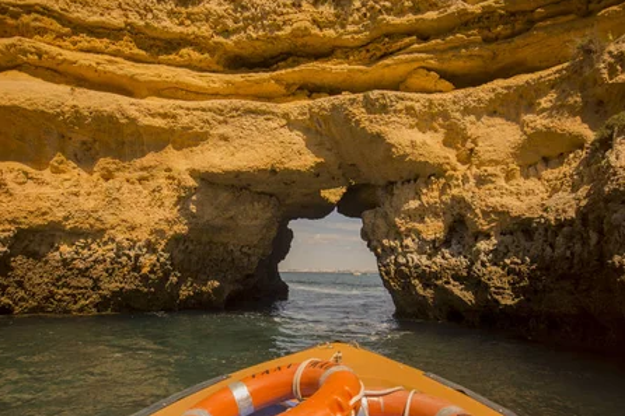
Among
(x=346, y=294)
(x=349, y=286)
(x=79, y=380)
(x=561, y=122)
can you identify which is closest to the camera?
(x=79, y=380)

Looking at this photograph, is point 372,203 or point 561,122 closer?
point 561,122

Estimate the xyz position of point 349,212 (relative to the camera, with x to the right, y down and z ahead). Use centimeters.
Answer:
(153, 20, 1538)

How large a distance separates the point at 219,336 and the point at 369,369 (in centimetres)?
447

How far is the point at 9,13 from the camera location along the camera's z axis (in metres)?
9.69

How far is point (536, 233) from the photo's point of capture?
7.58 meters

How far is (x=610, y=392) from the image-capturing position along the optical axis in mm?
4322

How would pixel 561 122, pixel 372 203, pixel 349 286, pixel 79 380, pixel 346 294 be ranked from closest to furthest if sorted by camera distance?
pixel 79 380 < pixel 561 122 < pixel 372 203 < pixel 346 294 < pixel 349 286

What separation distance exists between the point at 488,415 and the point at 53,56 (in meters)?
11.8

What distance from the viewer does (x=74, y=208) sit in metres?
9.46

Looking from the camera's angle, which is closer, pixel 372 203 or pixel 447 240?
pixel 447 240

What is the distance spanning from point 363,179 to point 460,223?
3.40 m

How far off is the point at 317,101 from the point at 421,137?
9.38 feet

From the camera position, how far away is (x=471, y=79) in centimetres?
1016

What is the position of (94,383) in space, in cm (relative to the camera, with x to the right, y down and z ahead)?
(-276, 223, 470)

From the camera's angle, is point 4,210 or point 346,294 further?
point 346,294

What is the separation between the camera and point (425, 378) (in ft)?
12.6

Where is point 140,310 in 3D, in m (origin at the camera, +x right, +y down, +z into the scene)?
(-4.81, 2.89, 10.52)

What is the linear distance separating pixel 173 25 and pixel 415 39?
21.1ft

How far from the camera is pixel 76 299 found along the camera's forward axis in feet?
31.5

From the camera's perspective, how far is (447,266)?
9065mm

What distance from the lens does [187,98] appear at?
10.7m

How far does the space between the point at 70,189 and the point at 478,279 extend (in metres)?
10.2
